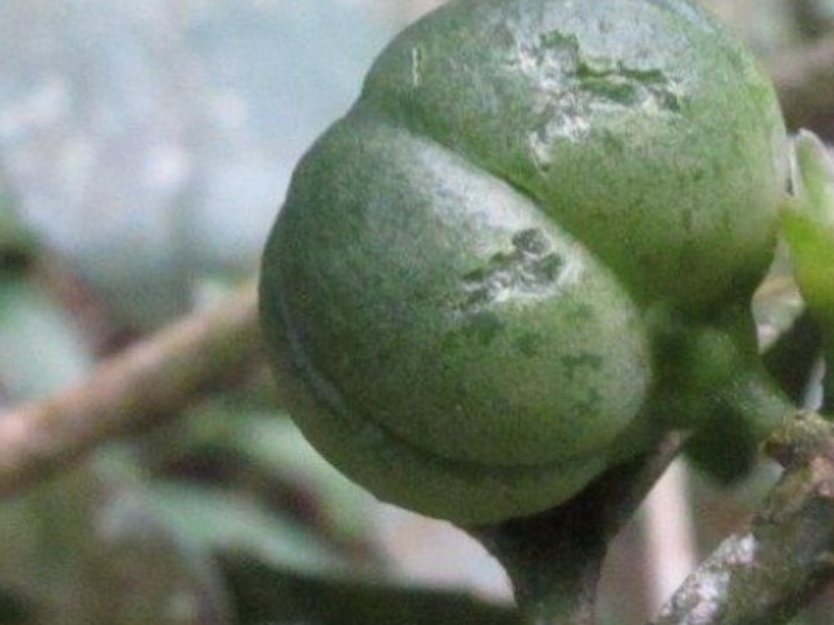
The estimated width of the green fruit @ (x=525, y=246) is 1.5 centimeters.
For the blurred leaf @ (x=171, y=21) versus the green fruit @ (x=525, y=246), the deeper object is the blurred leaf.
